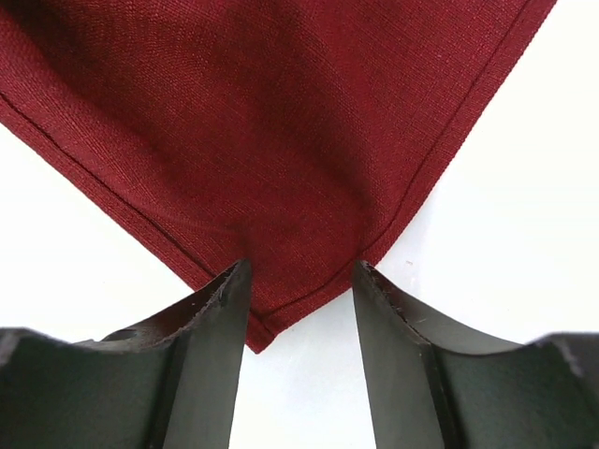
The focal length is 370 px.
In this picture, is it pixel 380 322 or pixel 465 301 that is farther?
pixel 465 301

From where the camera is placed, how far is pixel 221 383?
0.321 ft

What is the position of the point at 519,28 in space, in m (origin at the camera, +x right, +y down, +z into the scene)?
(0.087, -0.080, 0.146)

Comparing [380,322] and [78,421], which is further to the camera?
[380,322]

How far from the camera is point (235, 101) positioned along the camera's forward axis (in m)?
0.137

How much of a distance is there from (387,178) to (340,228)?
2.8 cm

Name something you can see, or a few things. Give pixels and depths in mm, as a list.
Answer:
- napkin [281,131]: 142 mm

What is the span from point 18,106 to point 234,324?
0.104 meters

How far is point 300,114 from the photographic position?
0.456 feet

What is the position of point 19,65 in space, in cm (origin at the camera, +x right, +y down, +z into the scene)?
(-9.2, -5.2, 11.6)

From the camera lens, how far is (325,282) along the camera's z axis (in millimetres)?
159

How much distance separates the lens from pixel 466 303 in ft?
0.572

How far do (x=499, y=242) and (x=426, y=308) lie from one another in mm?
94

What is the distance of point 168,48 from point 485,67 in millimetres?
124

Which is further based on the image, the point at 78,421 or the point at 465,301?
the point at 465,301

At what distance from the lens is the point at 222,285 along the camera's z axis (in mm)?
113

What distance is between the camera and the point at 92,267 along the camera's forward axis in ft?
0.540

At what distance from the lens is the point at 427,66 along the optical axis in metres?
0.142
